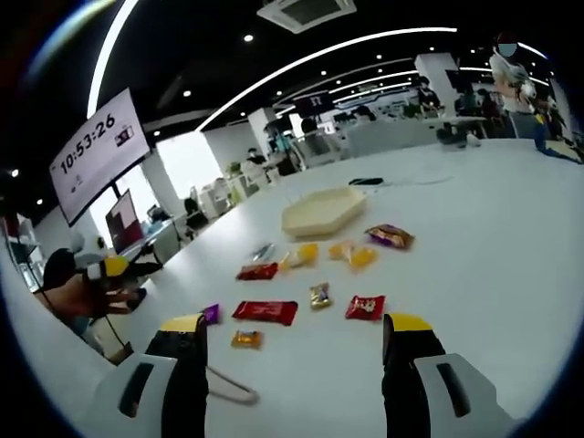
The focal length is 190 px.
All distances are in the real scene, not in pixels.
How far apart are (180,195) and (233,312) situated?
199.76 inches

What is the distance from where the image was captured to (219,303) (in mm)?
306

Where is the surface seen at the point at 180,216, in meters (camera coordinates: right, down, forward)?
(-1.433, -0.122, 2.088)

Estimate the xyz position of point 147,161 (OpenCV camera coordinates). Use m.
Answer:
(-3.772, -1.667, 3.623)

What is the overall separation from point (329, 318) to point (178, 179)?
5.327m

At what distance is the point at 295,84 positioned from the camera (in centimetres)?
449.9

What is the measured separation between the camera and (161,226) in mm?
2053

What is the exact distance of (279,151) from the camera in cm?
412.7

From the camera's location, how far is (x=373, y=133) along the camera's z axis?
974mm

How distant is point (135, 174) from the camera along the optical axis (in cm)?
338.4

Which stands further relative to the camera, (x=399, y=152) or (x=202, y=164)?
(x=202, y=164)

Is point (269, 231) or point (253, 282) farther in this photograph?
point (269, 231)

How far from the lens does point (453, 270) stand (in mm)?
178

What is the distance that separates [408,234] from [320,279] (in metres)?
0.154

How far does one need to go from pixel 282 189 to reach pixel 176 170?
4.726 metres

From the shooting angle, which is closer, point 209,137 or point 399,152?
point 399,152

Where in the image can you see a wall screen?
(96, 151)

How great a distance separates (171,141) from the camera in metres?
4.092
